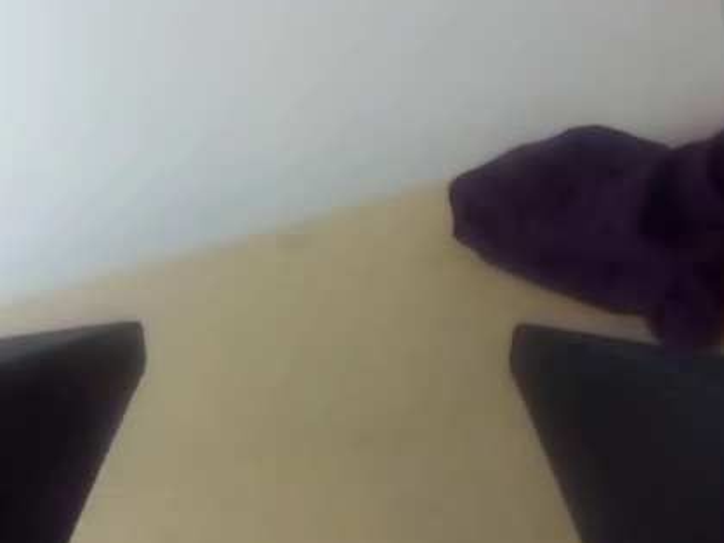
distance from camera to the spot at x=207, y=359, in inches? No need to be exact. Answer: 16 inches.
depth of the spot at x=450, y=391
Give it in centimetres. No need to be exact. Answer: 31 centimetres.
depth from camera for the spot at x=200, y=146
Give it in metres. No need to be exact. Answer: 0.64 metres.
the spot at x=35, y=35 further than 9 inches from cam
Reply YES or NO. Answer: YES.
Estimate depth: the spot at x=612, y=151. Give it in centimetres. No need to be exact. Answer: 41 centimetres.
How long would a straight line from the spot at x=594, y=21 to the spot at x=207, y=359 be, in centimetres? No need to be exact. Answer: 57 centimetres.
